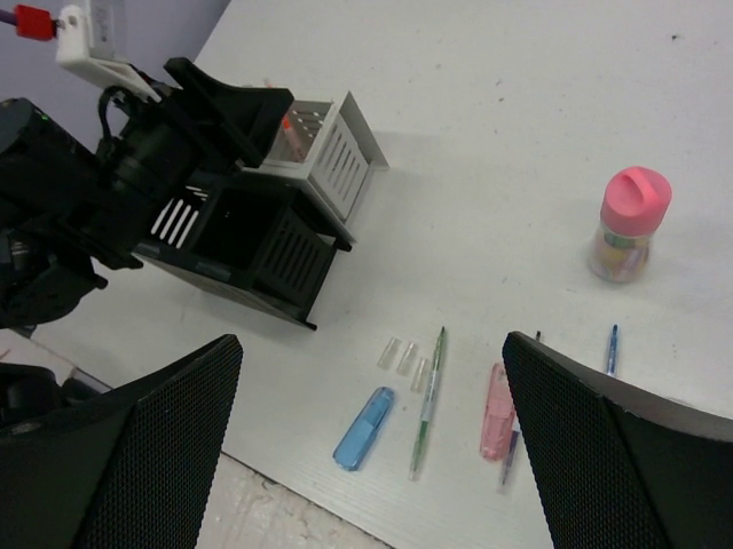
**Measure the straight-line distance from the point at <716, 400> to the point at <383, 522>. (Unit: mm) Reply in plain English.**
The real-world distance between the point at <716, 400> and the point at <383, 522> is approximately 296 mm.

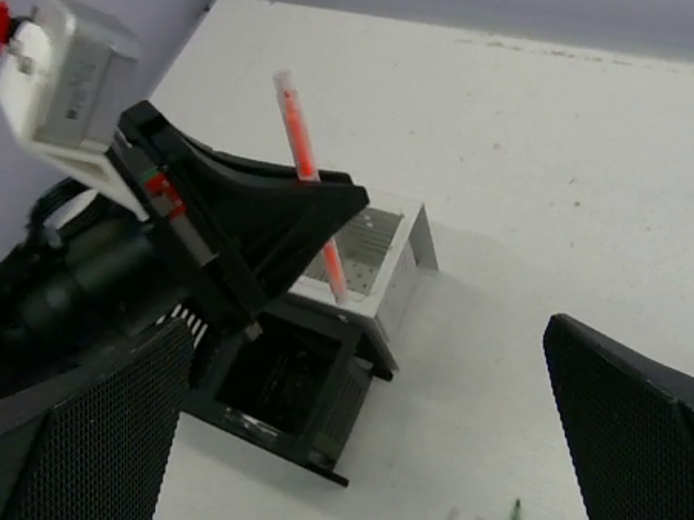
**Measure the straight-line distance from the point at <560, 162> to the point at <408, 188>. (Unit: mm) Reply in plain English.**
The real-world distance between the point at <560, 162> and the point at <408, 188> is approximately 163 mm.

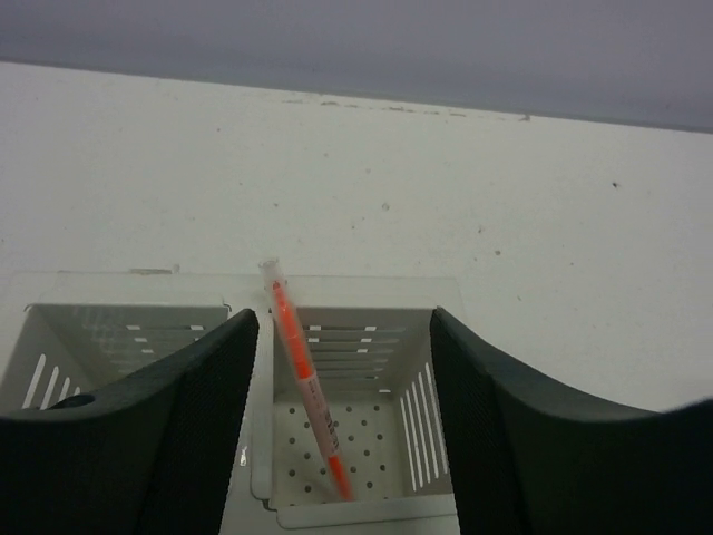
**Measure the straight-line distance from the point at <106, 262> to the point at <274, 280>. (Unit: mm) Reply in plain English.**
The real-world distance between the point at <106, 262> and the point at <274, 280> is approximately 214 mm.

